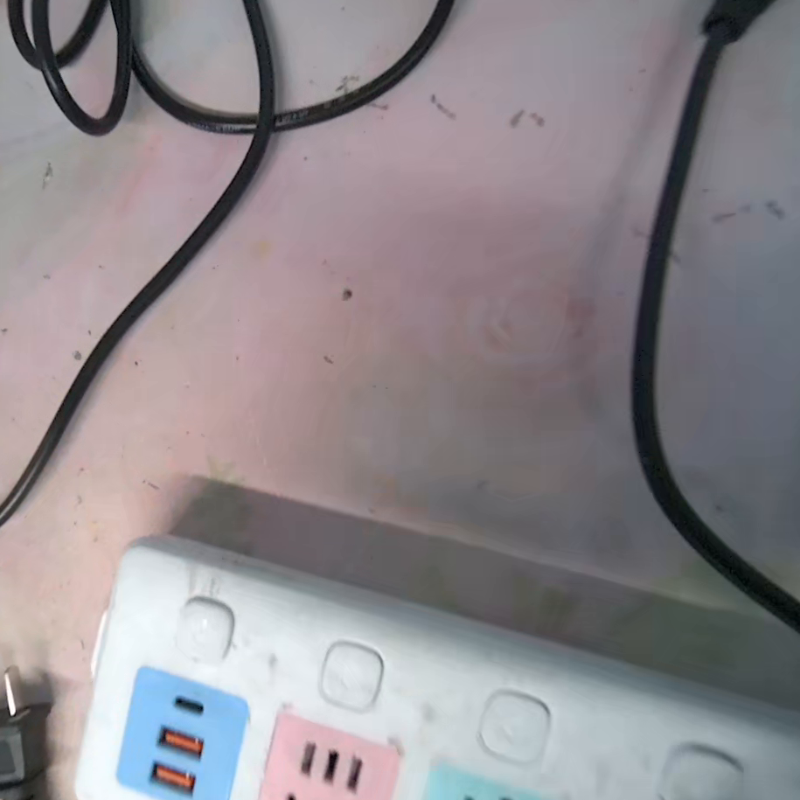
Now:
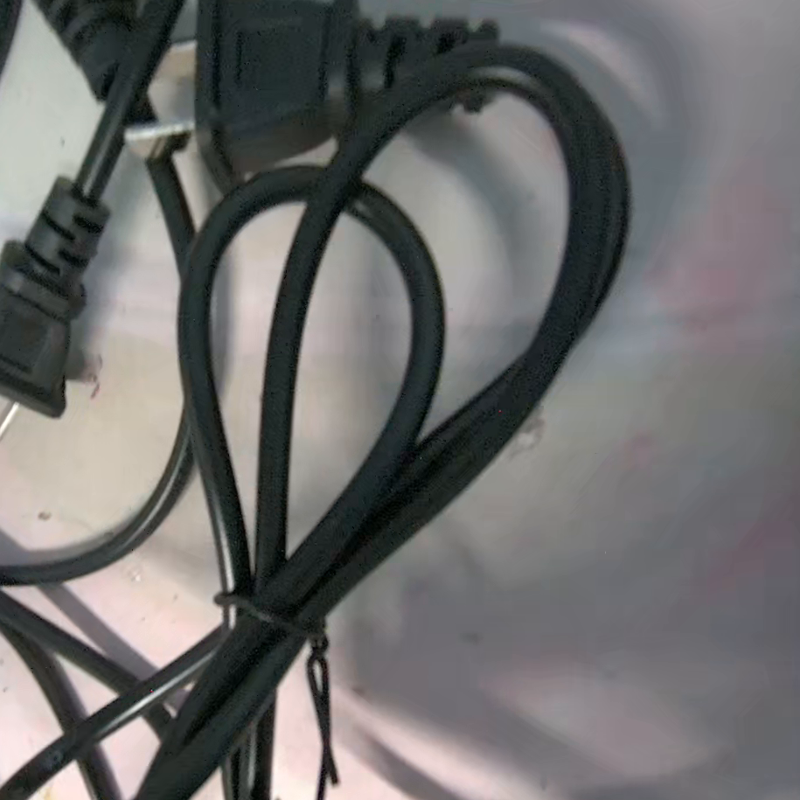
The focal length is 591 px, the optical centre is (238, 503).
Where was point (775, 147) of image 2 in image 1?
[96, 43]
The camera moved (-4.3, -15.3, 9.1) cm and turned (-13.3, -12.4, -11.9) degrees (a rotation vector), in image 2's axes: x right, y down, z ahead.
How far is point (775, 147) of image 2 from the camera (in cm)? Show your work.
In image 1: (96, 43)
Lens distortion: small, but non-square pixels can throw off triangulation
Estimated depth ≈ 7.8 cm
